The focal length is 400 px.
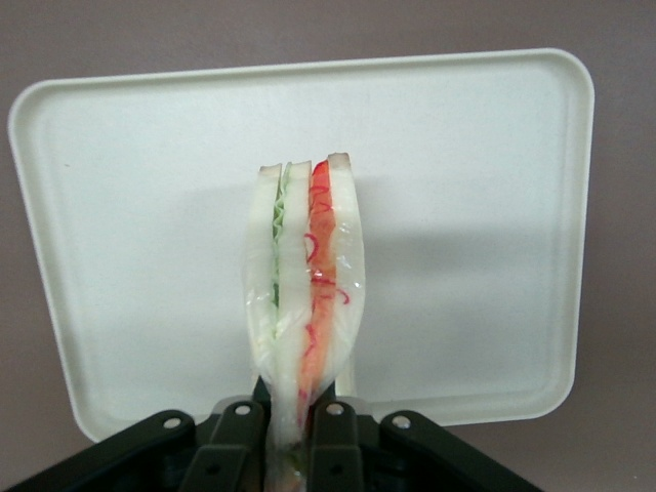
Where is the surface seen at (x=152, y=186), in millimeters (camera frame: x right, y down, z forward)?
(-123, -45, 274)

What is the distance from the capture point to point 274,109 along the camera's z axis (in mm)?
265

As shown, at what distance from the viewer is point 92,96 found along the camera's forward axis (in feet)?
0.855

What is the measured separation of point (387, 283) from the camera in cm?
29.3

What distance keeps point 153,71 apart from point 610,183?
325 millimetres

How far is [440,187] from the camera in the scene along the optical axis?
279mm

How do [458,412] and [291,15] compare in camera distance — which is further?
[458,412]

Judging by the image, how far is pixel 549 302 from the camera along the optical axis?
0.299 meters

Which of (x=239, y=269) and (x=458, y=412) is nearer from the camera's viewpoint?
(x=239, y=269)

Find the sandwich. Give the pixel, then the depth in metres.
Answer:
(304, 277), 0.147 metres

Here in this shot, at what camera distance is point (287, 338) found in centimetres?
13.5

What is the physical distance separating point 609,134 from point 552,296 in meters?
0.121

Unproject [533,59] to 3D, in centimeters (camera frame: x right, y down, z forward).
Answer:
(13.5, -12.7, 26.2)

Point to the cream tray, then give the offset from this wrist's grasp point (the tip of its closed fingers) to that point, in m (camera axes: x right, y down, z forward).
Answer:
(483, 204), offset (0.121, -0.086, 0.119)

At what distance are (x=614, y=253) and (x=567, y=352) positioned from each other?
0.271ft

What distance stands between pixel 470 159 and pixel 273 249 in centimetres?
18.0

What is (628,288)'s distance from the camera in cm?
29.9

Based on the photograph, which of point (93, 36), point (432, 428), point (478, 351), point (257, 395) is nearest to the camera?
point (432, 428)

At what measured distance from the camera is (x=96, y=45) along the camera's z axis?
0.256 metres
